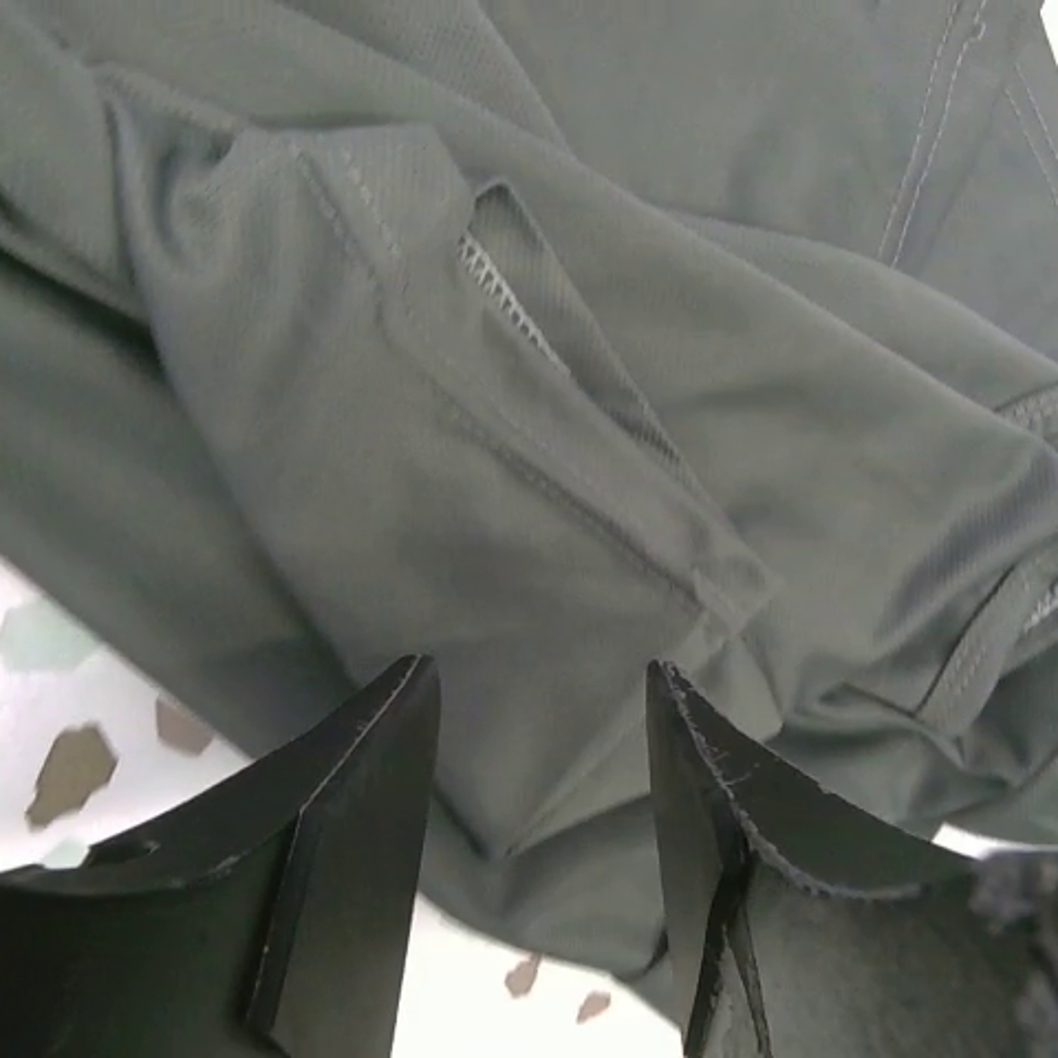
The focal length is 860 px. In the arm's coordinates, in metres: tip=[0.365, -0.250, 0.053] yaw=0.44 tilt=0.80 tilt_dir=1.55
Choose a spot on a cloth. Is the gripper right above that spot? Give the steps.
Cloth: at (552, 347)
Where the gripper would land: (469, 627)
Gap right in the image ≈ 0.017 m
Gap up in the image ≈ 0.059 m
Image right, in the arm's axes = (cos(yaw), sin(yaw)) = (cos(0.44), sin(0.44)) = (0.905, 0.426)
Image up, in the arm's axes = (-sin(yaw), cos(yaw)) = (-0.426, 0.905)
Move = gap right × image right + gap up × image up = 0.017 × (0.905, 0.426) + 0.059 × (-0.426, 0.905) = (-0.010, 0.061) m
Goal = tip + move = (0.365, -0.250) + (-0.010, 0.061) = (0.355, -0.189) m
Length of the move = √((-0.010)² + 0.061²) = 0.062 m
Lined up (within 0.02 m)? 0.062 ≥ 0.02, so no
